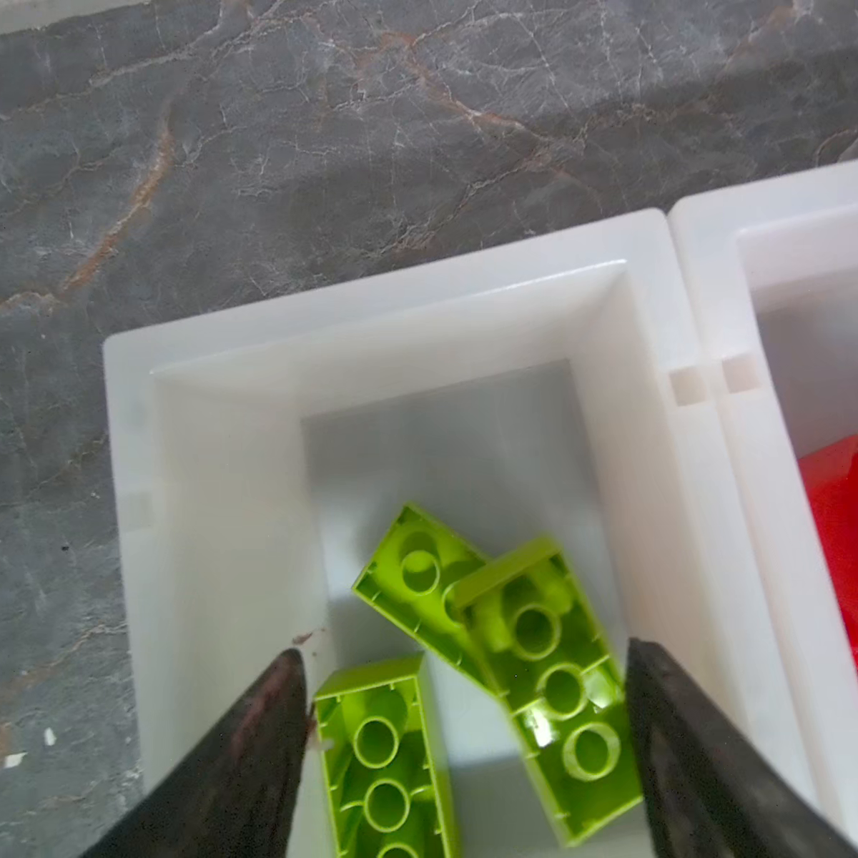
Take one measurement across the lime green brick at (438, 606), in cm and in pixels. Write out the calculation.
Physical span ≈ 3.2 cm
Edge pixels: (415, 639), (478, 553)
Span in the image = √((478 − 415)² + (639 − 553)²) = 107 px
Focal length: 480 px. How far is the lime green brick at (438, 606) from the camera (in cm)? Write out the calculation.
Distance from the camera = focal length × physical span ÷ span in the image = 480 × 3.2 ÷ 107 = 14.4 cm
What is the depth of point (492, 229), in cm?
18.3
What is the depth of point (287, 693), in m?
0.084
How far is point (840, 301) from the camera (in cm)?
16.9
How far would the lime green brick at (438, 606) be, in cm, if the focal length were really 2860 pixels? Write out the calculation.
Distance from the camera = focal length × physical span ÷ span in the image = 2860 × 3.2 ÷ 107 = 85.5 cm
